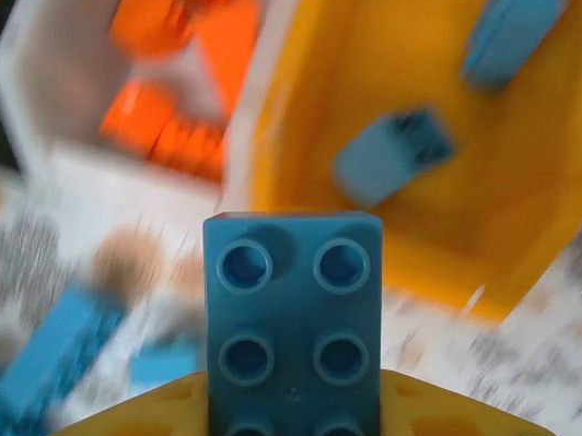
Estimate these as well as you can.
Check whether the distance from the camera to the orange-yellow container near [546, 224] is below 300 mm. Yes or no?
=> Yes.
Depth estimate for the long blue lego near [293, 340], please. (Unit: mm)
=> 72
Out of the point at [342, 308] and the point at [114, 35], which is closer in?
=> point at [342, 308]
